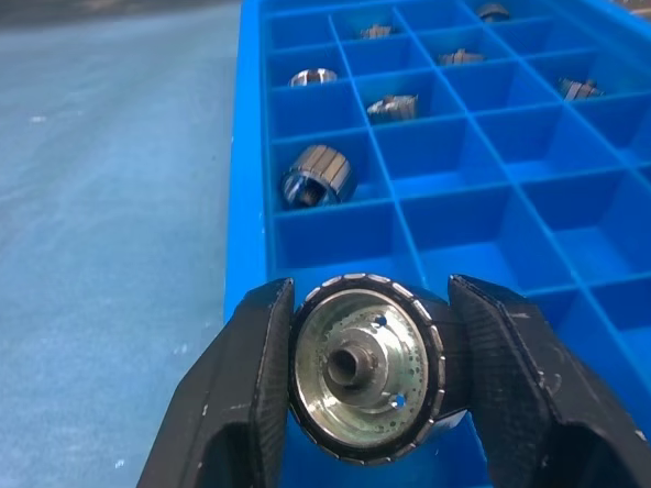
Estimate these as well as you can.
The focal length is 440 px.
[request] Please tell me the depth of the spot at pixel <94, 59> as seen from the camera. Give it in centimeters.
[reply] 45.7 centimeters, roughly.
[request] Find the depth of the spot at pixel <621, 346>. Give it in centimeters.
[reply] That's 13.3 centimeters.
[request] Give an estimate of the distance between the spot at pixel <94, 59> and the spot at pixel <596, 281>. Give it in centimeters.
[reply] It comes to 50.4 centimeters.
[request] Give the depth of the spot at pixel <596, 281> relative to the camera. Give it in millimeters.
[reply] Somewhere near 152 millimeters.
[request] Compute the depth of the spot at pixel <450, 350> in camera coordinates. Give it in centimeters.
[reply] I'd say 7.7 centimeters.
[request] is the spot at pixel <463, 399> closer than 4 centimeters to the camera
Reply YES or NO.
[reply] NO.
